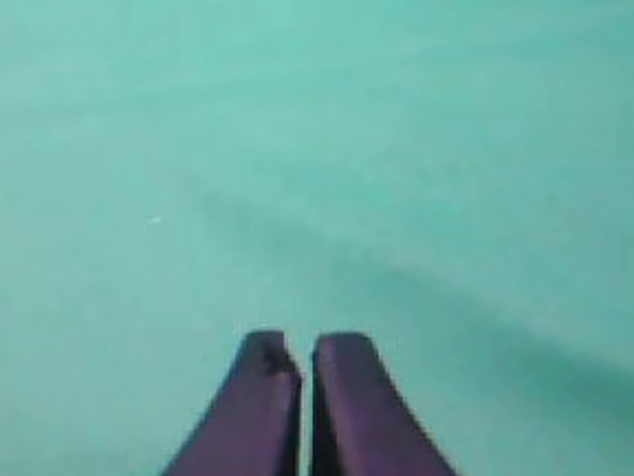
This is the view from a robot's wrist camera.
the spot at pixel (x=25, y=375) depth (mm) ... 292
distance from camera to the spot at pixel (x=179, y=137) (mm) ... 352
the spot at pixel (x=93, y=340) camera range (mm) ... 297
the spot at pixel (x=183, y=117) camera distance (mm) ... 359
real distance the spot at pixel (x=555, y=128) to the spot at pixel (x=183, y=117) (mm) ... 121
